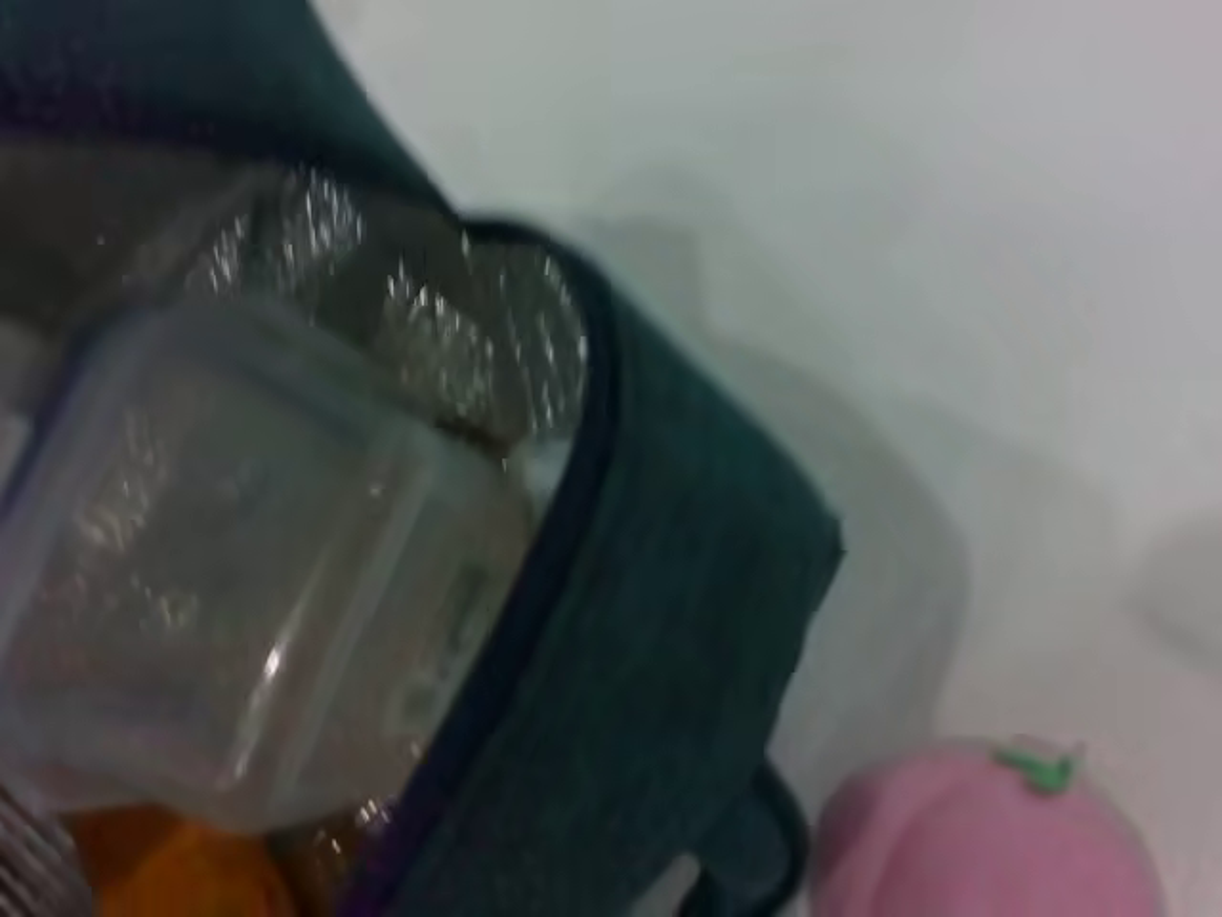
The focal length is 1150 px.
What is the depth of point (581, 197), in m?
0.358
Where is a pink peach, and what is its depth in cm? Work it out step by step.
Position in the image: (984, 841)
Edge pixels: (816, 827), (1135, 827)
Apparent size = 1135 − 816 = 319 px
True size ≈ 6.1 cm
Depth = focal length × true size / apparent size = 1150 × 6.1 / 319 = 22.0 cm
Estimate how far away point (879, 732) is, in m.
0.260
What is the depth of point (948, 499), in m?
0.281
